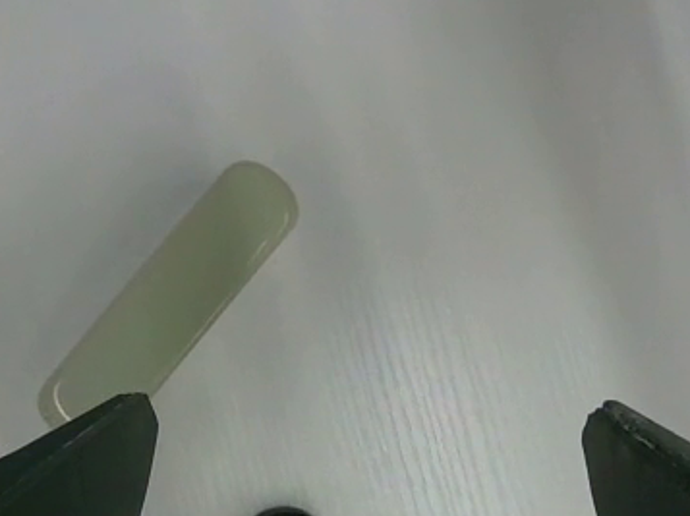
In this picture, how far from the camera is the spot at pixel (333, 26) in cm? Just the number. 30.3
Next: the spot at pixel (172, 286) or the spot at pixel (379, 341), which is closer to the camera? spot at pixel (172, 286)
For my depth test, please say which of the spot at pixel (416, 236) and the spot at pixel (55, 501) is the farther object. spot at pixel (416, 236)
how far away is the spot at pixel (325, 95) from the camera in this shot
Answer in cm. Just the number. 29.9
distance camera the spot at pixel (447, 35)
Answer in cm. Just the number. 31.6
